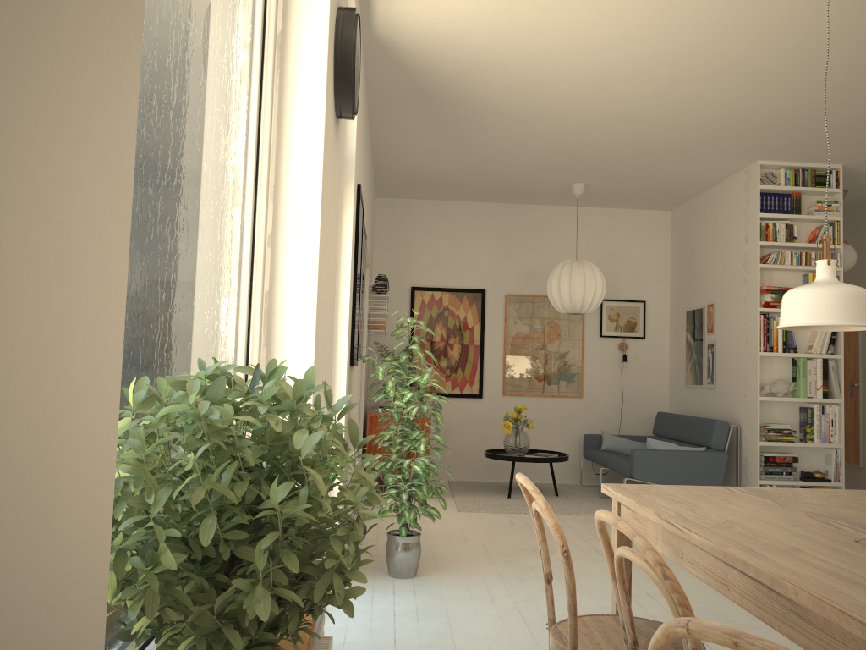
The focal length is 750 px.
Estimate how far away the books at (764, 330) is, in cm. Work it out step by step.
Opposite edges: (766, 313), (765, 352)
Actual span ≈ 31.8 cm
Span in the image = √((766 − 765)² + (352 − 313)²) = 39 px
Depth = focal length × actual span / span in the image = 750 × 31.8 / 39 = 611.5 cm
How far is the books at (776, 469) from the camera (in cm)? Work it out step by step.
Opposite edges: (759, 470), (797, 470)
Actual span ≈ 30.6 cm
Span in the image = 797 − 759 = 38 px
Depth = focal length × actual span / span in the image = 750 × 30.6 / 38 = 603.9 cm
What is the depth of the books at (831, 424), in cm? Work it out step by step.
Opposite edges: (830, 405), (830, 443)
Actual span ≈ 31.0 cm
Span in the image = 443 − 405 = 38 px
Depth = focal length × actual span / span in the image = 750 × 31.0 / 38 = 611.8 cm
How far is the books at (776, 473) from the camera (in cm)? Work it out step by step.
Opposite edges: (760, 473), (792, 473)
Actual span ≈ 25.8 cm
Span in the image = 792 − 760 = 32 px
Depth = focal length × actual span / span in the image = 750 × 25.8 / 32 = 604.7 cm
